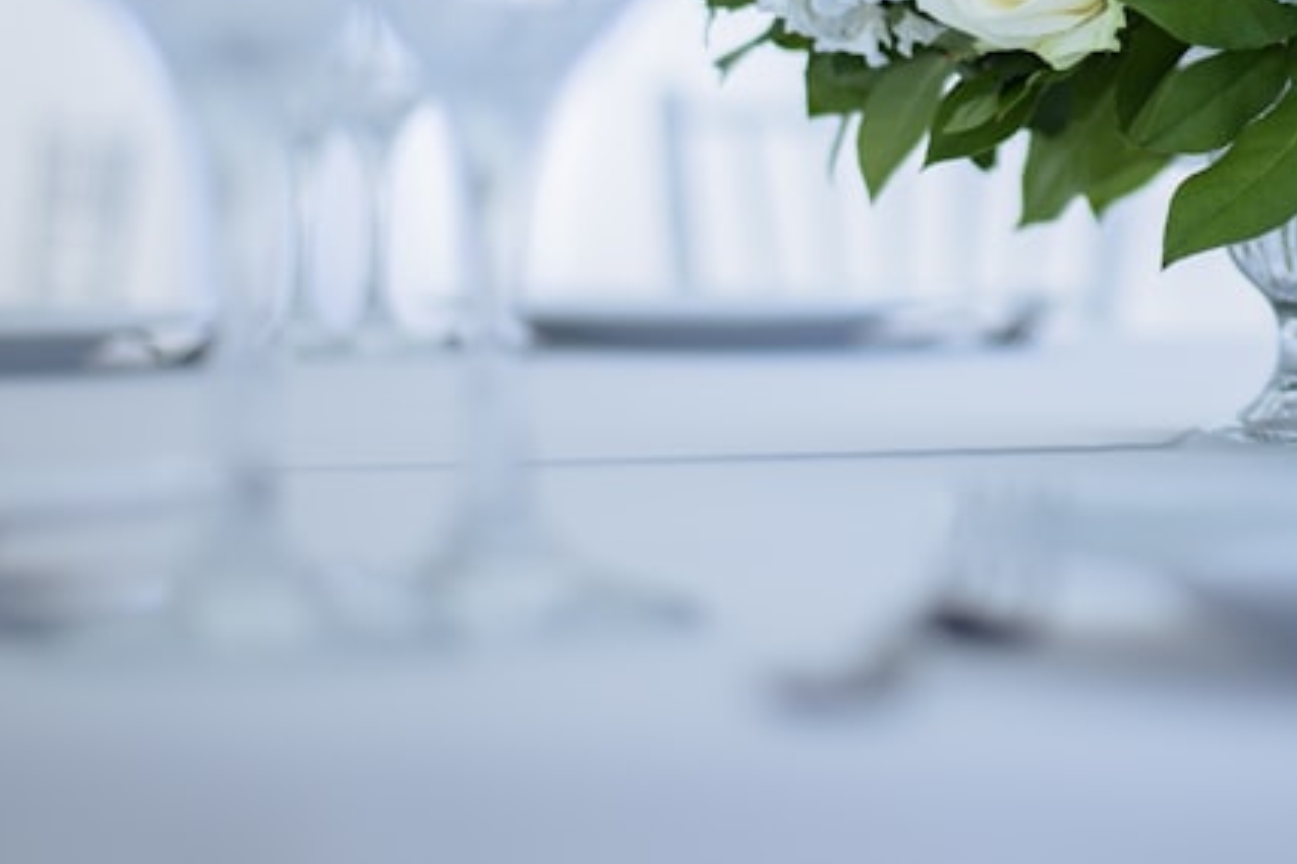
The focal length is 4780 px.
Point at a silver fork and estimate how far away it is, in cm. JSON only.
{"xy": [953, 602], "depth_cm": 92.1}
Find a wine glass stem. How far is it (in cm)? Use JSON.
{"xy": [245, 312], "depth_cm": 90.8}
